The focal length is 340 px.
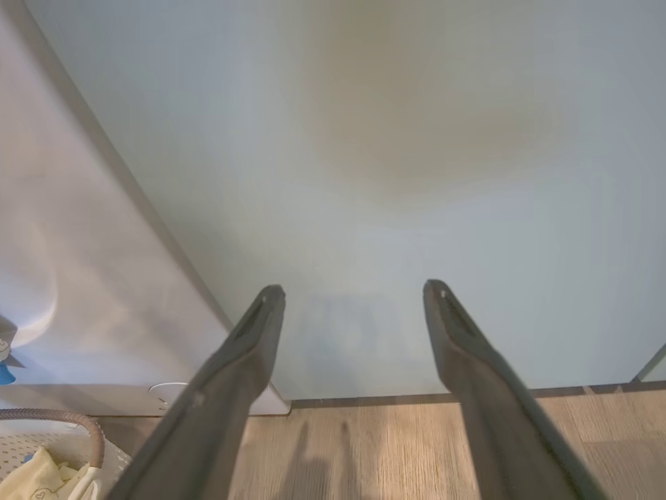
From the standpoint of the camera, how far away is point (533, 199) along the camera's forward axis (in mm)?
200

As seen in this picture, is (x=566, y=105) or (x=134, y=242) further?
(x=134, y=242)

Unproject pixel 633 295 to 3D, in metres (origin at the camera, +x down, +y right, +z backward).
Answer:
(0.038, 0.253, -0.261)

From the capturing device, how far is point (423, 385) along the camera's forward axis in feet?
1.28

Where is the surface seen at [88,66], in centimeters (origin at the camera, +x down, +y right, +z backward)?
(-8.7, -11.6, -16.2)

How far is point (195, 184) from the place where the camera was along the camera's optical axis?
0.21 m

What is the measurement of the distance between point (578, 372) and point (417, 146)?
0.35 meters

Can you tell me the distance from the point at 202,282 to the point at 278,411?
280 millimetres

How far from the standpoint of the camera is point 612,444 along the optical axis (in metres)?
0.40

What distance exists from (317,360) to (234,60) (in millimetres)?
287

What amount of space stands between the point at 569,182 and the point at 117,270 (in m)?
0.32

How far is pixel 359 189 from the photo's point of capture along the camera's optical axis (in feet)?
0.66

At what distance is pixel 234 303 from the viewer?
0.956 ft

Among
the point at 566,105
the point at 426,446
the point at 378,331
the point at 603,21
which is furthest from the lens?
the point at 426,446

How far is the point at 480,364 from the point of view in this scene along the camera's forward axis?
73 millimetres

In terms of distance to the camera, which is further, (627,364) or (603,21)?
(627,364)

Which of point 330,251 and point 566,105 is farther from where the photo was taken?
point 330,251

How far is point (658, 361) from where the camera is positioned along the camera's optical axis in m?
0.34

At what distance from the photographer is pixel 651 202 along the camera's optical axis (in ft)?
0.65

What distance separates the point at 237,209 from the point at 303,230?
0.04 metres

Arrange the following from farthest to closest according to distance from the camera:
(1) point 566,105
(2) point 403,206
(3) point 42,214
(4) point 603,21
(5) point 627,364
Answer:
1. (5) point 627,364
2. (3) point 42,214
3. (2) point 403,206
4. (1) point 566,105
5. (4) point 603,21

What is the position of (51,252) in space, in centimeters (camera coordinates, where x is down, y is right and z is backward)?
(0.2, -20.9, -25.8)

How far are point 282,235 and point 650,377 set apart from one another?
1.493 ft
